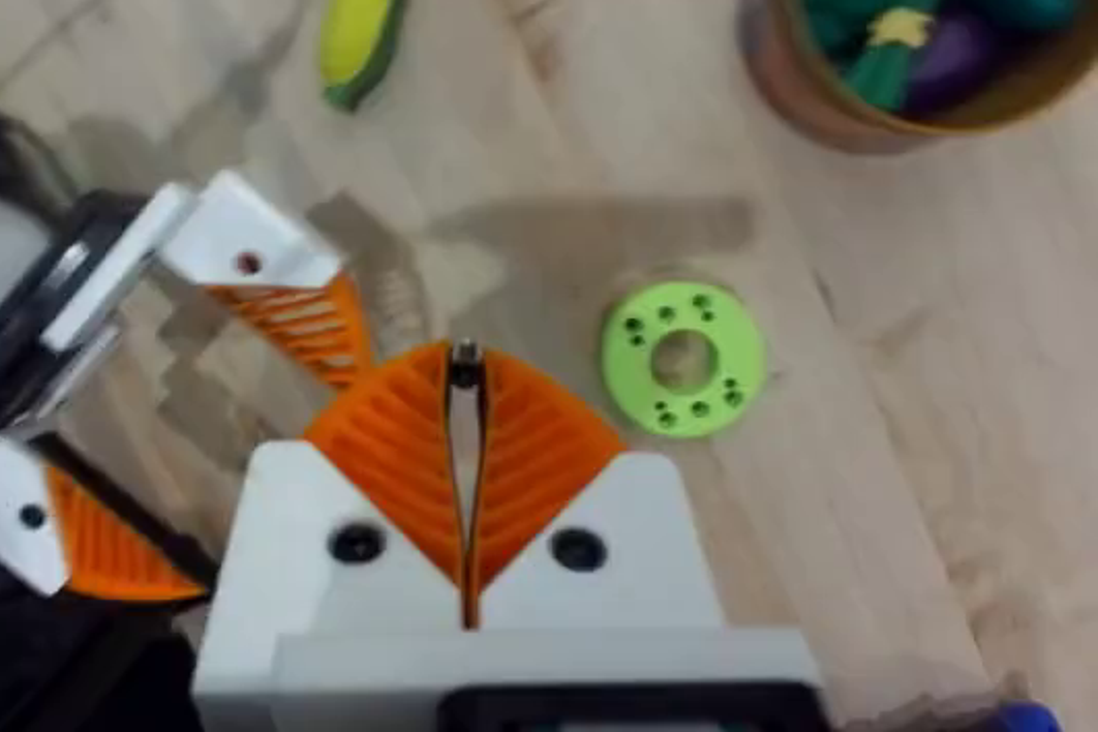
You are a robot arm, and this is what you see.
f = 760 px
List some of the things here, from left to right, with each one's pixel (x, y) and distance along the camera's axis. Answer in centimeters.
green plastic ring: [637, 325]; 42.4 cm
purple toy eggplant: [964, 52]; 38.8 cm

